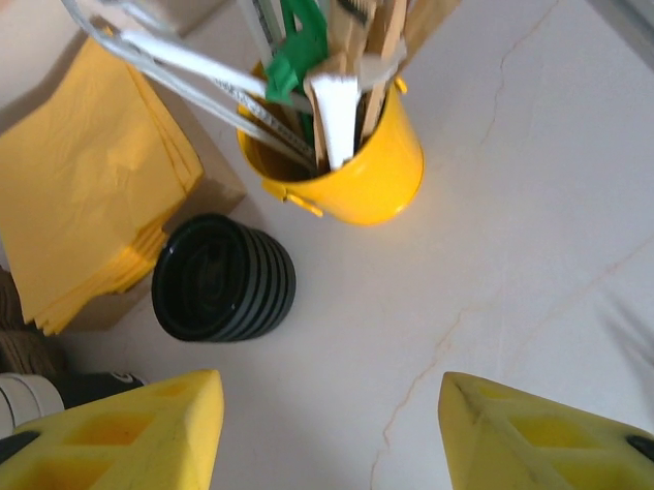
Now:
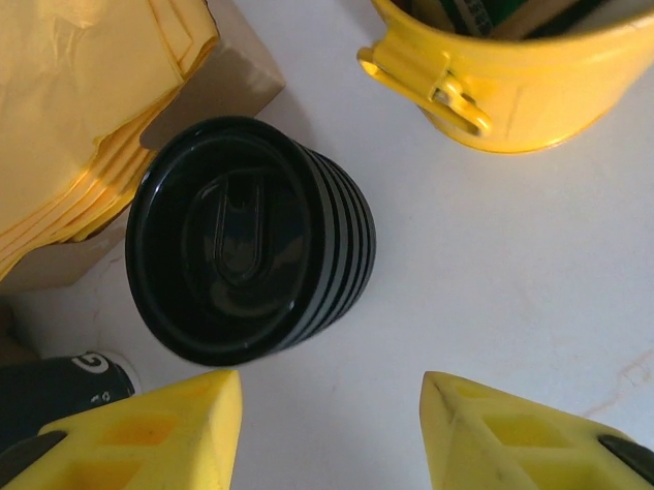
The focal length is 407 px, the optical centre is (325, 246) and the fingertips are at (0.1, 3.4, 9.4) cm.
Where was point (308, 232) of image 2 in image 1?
[243, 271]
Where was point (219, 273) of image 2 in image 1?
[202, 298]
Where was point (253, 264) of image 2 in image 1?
[220, 291]
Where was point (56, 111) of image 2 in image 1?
[113, 214]
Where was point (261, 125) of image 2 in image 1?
[223, 217]
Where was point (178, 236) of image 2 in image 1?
[180, 279]
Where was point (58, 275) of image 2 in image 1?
[102, 321]
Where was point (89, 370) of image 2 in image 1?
[121, 380]
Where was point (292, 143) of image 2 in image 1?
[236, 223]
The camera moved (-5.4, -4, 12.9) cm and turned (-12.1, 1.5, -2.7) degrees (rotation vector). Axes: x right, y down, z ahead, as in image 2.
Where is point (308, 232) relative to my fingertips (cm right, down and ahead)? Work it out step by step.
Same point in image 1: (243, 271)
Lens distortion: small
Corrected for the turn = (243, 271) rotated by (12.1, -1.5, 2.7) degrees = (232, 180)
Shift in x = 232 - 308 = -76 px
Pixels from centre = 232 - 325 = -93 px
Depth = (focal length × move right - pixels from centre × move ahead) / shift = (407 × (-5.4) - (-93) × 12.9) / (-76) = (-2197.8 - (-1199.7)) / (-76) = -998.1 / (-76) = 13.1 cm
Right of the camera = (x - centre x) × depth / focal length = (308 - 325) × 13.1 / 407 = -0.5 cm
Down from the camera = (y - centre y) × depth / focal length = (232 - 246) × 13.1 / 407 = -0.5 cm
From the fingertips = (right, down, depth) - fingertips = (-0.5, -0.5, 13.1) - (0.1, 3.4, 9.4) = (-0.6, -3.9, 3.7) cm
Between the fingers? no
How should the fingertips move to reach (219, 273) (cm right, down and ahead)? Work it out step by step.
Same point in image 1: (202, 298)
Lens distortion: small
Corrected for the turn = (202, 298) rotated by (12.1, -1.5, 2.7) degrees = (190, 206)
Shift in y = 206 - 273 = -67 px
Pixels from centre = 206 - 246 = -40 px
Depth = (focal length × move down - pixels from centre × move ahead) / shift = (407 × (-4) - (-40) × 12.9) / (-67) = (-1628 - (-516)) / (-67) = -1112 / (-67) = 16.6 cm
Right of the camera = (x - centre x) × depth / focal length = (219 - 325) × 16.6 / 407 = -4.3 cm
Down from the camera = (y - centre y) × depth / focal length = (273 - 246) × 16.6 / 407 = 1.1 cm
From the fingertips = (right, down, depth) - fingertips = (-4.3, 1.1, 16.6) - (0.1, 3.4, 9.4) = (-4.4, -2.3, 7.2) cm
Between the fingers? no
